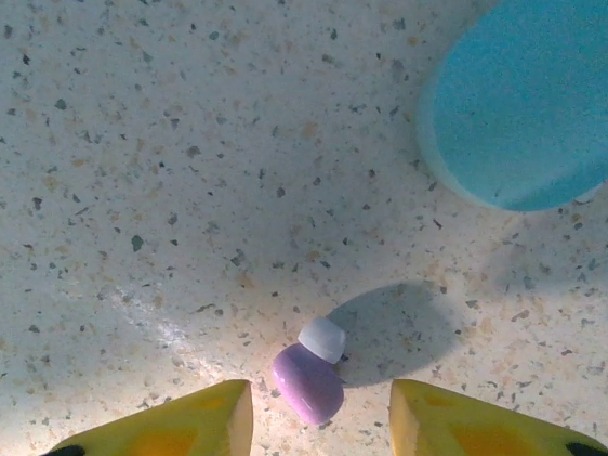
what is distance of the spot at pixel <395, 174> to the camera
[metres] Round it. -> about 0.11 m
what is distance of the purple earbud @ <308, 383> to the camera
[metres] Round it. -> about 0.10 m
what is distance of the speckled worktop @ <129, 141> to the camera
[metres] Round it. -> about 0.11 m
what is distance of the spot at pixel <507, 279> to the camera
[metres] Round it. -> about 0.11 m
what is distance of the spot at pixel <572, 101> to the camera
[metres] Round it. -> about 0.08 m
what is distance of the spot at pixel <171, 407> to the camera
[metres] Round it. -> about 0.08 m
